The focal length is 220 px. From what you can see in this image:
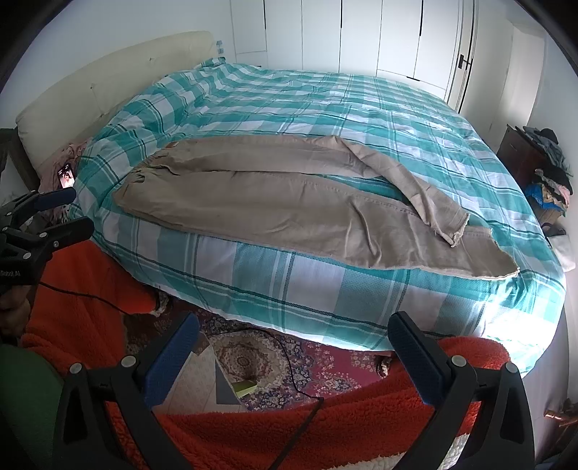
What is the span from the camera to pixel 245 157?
50.3cm

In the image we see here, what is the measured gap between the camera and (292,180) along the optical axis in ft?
1.54

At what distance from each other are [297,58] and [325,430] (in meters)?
2.74

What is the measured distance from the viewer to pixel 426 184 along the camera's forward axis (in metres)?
0.46

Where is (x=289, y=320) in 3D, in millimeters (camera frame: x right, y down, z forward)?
(-5, 124, 372)

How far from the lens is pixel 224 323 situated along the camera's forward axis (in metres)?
0.75

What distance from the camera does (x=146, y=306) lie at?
0.60 m

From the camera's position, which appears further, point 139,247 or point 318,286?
point 139,247

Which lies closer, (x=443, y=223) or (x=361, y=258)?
(x=361, y=258)

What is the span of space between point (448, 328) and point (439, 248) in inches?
5.57

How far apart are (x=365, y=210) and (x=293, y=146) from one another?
0.30 meters

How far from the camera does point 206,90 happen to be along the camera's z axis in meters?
0.90

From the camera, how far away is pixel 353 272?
31.4 centimetres

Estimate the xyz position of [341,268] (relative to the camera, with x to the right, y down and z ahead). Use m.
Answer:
(0.072, 0.029, 0.317)

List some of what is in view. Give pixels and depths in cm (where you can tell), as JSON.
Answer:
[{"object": "patterned rug", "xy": [307, 362], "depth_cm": 67.4}, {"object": "phone", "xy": [68, 176]}, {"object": "cream headboard", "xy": [108, 80]}]

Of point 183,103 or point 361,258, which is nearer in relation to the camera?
point 361,258

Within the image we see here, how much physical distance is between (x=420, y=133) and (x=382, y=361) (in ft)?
2.71

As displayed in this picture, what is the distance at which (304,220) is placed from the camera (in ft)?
1.17
